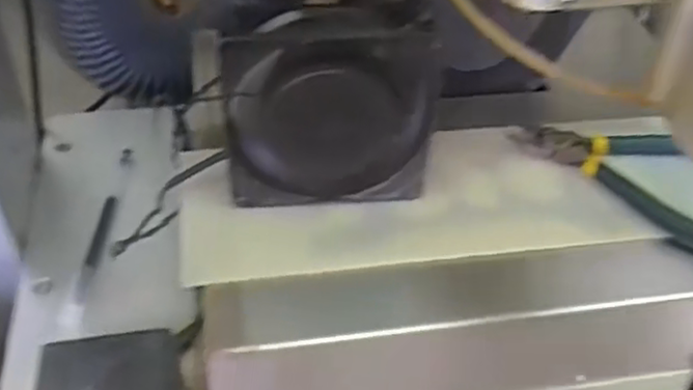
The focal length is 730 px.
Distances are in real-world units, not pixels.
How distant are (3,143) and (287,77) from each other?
9.49 inches

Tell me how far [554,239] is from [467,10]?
5.02 inches

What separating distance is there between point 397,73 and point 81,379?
0.603 feet

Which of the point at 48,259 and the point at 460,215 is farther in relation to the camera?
the point at 48,259

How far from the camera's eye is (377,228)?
0.34 meters

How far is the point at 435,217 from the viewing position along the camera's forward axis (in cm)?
35.1

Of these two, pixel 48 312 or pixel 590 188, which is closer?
pixel 590 188

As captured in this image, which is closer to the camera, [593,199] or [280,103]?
[280,103]

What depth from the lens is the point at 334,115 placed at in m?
0.32

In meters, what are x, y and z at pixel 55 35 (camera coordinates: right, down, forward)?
(-0.230, -0.126, 0.578)

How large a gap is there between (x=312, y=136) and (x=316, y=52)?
0.04 meters

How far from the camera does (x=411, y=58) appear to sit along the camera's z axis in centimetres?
30.9

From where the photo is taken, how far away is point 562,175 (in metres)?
0.37

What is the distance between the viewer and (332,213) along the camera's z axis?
0.34 m

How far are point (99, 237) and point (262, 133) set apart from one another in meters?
0.18

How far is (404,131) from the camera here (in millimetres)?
332

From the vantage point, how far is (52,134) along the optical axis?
1.704 feet

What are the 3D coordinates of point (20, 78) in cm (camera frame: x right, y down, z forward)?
(-21.0, -7.5, 47.0)

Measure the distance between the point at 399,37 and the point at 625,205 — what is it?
0.457 feet

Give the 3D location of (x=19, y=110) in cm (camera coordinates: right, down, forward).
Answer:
(-21.2, -5.5, 47.4)

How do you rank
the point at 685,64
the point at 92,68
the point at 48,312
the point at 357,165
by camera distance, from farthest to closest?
the point at 92,68
the point at 48,312
the point at 357,165
the point at 685,64

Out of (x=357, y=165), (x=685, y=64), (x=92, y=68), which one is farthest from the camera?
(x=92, y=68)

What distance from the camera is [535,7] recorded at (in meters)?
0.28
